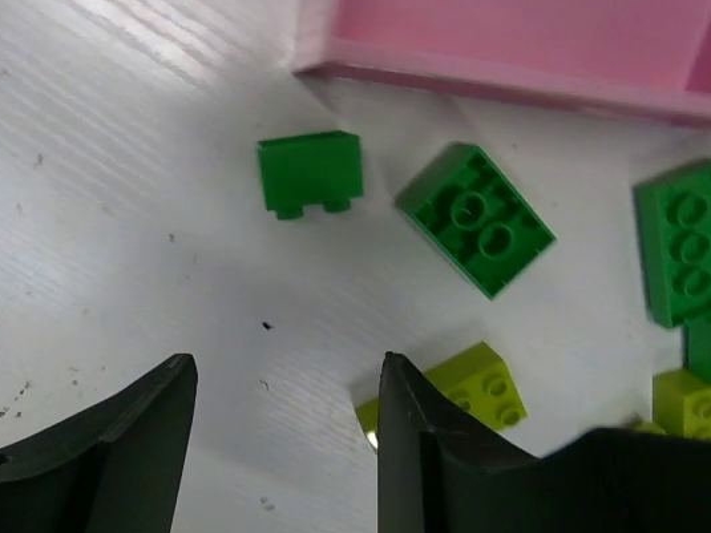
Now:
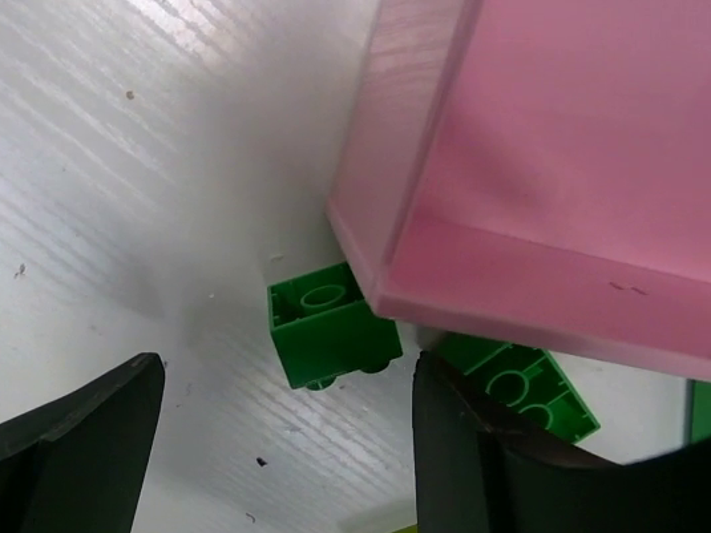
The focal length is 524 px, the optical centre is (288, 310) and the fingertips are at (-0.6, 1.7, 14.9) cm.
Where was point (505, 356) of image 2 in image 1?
[466, 176]
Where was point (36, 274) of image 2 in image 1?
[53, 163]
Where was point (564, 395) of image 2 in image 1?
[520, 212]
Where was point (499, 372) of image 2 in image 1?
[460, 195]
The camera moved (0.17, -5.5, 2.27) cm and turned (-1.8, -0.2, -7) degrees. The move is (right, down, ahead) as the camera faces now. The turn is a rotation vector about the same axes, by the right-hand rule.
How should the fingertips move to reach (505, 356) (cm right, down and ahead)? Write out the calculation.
Match in image 1: (466, 176)
Lens distortion: small
With the camera's turn undone = (466, 176) rotated by (1.8, 0.2, 7) degrees = (486, 181)
Disparity in y = 181 − 356 = -175 px
Pixels from centre = 181 − 310 = -129 px
Depth = (focal length × move down − pixels from centre × move ahead) ÷ disparity = (524 × (-5.5) − (-129) × 2.27) ÷ (-175) = (-2882 − (-292.83)) ÷ (-175) = -2589.17 ÷ (-175) = 14.8 cm
Right of the camera = (x − centre x) × depth ÷ focal length = (505 − 288) × 14.8 ÷ 524 = 6.1 cm
Down from the camera = (y − centre y) × depth ÷ focal length = (356 − 310) × 14.8 ÷ 524 = 1.3 cm
From the fingertips = (right, down, depth) − fingertips = (6.1, 1.3, 14.8) − (-0.6, 1.7, 14.9) = (6.7, -0.4, -0.1) cm
Between the fingers? no
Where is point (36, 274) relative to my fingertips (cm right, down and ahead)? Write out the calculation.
Match in image 1: (53, 163)
Lens distortion: small
With the camera's turn undone = (53, 163) rotated by (1.8, 0.2, 7) degrees = (74, 118)
Disparity in y = 118 − 274 = -156 px
Pixels from centre = 118 − 310 = -192 px
Depth = (focal length × move down − pixels from centre × move ahead) ÷ disparity = (524 × (-5.5) − (-192) × 2.27) ÷ (-156) = (-2882 − (-435.84)) ÷ (-156) = -2446.16 ÷ (-156) = 15.7 cm
Right of the camera = (x − centre x) × depth ÷ focal length = (36 − 288) × 15.7 ÷ 524 = -7.6 cm
Down from the camera = (y − centre y) × depth ÷ focal length = (274 − 310) × 15.7 ÷ 524 = -1.1 cm
From the fingertips = (right, down, depth) − fingertips = (-7.6, -1.1, 15.7) − (-0.6, 1.7, 14.9) = (-7.0, -2.8, 0.8) cm
Between the fingers? no
